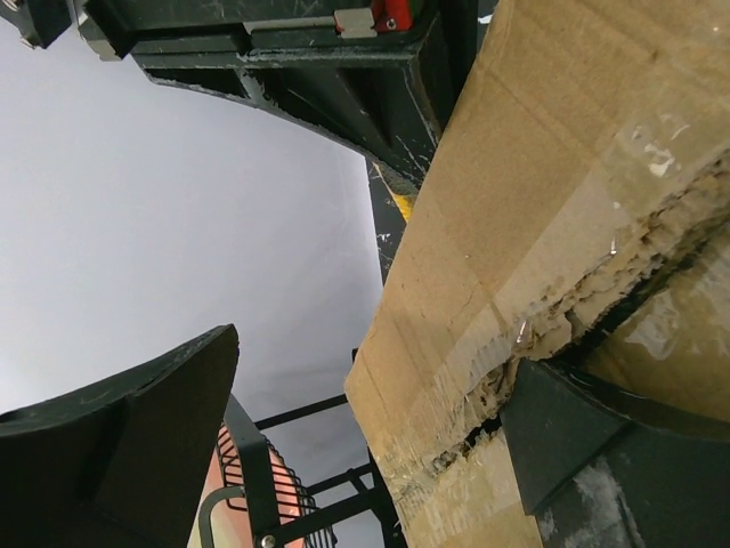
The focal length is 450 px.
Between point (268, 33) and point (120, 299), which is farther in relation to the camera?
point (120, 299)

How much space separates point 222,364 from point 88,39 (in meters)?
0.10

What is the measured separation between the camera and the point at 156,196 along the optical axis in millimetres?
536

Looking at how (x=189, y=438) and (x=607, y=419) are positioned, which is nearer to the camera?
(x=607, y=419)

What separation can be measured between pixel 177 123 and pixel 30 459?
562mm

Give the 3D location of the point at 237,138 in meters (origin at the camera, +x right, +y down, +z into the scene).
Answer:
(-0.167, -0.181, 0.575)

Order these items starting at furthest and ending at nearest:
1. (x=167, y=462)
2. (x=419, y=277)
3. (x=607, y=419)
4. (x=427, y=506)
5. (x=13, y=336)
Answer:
(x=13, y=336) > (x=427, y=506) > (x=419, y=277) > (x=167, y=462) > (x=607, y=419)

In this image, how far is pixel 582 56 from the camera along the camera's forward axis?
0.09 meters

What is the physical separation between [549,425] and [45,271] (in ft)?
1.83

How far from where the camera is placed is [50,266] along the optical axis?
1.609 ft

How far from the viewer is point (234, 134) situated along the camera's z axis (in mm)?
573

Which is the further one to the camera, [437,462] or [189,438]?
[437,462]

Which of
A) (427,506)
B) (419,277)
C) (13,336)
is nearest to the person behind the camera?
(419,277)

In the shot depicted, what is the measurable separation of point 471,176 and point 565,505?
0.284 feet

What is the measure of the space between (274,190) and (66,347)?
0.31 metres

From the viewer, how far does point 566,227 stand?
0.332ft

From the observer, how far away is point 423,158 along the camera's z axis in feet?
0.52

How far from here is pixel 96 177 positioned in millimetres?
509

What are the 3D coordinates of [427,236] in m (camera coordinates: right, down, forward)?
(0.021, -0.014, 0.156)

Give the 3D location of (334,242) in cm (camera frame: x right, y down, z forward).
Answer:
(-4.5, -5.0, 62.8)

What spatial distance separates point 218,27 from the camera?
0.399 feet

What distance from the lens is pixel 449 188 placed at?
14.0cm

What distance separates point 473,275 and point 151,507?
0.10 metres
